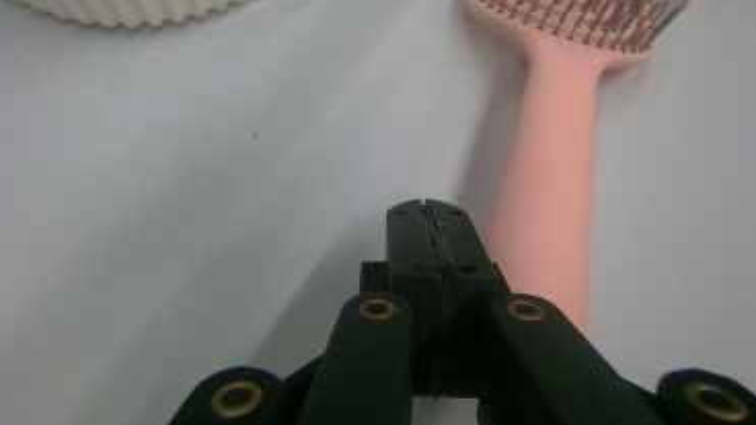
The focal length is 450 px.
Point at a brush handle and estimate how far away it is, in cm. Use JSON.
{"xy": [539, 222], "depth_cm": 10.1}
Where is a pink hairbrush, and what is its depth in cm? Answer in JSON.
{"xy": [584, 13], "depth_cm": 15.2}
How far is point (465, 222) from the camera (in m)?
0.093
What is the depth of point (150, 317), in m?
0.113
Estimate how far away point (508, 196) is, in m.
0.111
